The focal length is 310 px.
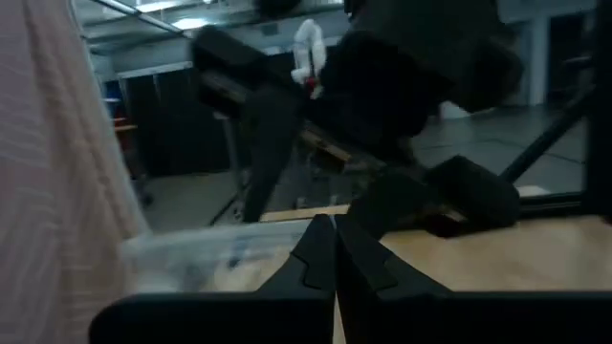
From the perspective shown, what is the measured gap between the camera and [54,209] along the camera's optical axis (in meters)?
0.913

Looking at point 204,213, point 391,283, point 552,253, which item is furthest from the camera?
point 204,213

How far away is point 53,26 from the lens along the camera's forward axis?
1.023 m

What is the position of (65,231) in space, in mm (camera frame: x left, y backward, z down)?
(753, -951, 177)

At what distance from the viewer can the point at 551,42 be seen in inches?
192.61

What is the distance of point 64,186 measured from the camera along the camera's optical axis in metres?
0.986

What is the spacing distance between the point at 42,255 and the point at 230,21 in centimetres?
467.9

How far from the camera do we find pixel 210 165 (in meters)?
4.716

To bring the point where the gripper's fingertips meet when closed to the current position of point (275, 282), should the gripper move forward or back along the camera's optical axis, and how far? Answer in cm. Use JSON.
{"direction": "back", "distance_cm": 4.8}

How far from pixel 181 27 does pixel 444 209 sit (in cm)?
552.3

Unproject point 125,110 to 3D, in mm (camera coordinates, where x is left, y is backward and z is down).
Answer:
(2817, -4750, -996)

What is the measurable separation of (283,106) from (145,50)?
18.526 ft

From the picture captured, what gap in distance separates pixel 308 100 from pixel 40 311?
107.8 centimetres

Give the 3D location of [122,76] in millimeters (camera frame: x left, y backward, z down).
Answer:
(2832, -4695, -1498)

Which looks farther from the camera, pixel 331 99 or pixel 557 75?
pixel 557 75

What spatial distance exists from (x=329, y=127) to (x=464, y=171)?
0.071 m

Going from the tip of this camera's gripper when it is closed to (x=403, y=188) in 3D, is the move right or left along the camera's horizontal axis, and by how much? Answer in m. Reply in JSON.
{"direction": "right", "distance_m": 0.036}

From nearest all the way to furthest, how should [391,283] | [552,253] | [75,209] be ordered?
[391,283]
[552,253]
[75,209]

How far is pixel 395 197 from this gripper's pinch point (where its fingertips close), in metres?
0.052

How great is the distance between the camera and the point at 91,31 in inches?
182.90

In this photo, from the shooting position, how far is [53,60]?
98.6 cm

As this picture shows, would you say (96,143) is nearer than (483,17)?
No

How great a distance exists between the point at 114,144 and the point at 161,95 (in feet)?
12.684

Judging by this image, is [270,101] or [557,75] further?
[557,75]

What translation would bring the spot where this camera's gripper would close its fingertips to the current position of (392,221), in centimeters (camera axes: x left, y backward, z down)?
(-3.1, -4.3, 0.4)

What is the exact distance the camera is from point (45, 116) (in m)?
0.944

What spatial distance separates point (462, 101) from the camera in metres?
0.137
